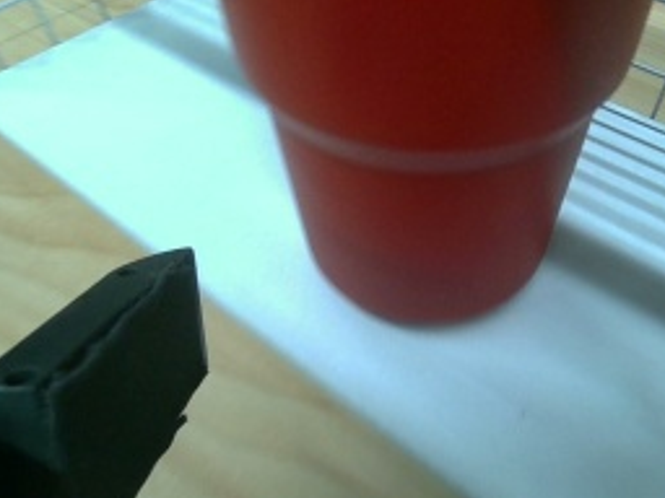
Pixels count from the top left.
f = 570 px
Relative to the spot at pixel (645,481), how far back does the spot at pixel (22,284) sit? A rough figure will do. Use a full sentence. Compared with the spot at pixel (645,481), the spot at pixel (22,284) is farther from the lens by 7 centimeters.
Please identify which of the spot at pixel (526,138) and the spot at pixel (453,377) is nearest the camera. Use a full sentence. Between the spot at pixel (526,138) and the spot at pixel (453,377), the one that comes first in depth is the spot at pixel (526,138).
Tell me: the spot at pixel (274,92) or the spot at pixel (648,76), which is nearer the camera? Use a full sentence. Between the spot at pixel (274,92) and the spot at pixel (648,76), the one that comes first in depth is the spot at pixel (274,92).
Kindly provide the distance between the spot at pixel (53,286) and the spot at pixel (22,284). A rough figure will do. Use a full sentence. Going straight from the spot at pixel (53,286) to the spot at pixel (22,284) covers 1 centimeter.
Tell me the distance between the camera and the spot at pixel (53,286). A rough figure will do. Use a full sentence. In this image, the depth of the spot at pixel (53,286) is roughly 20 centimeters.
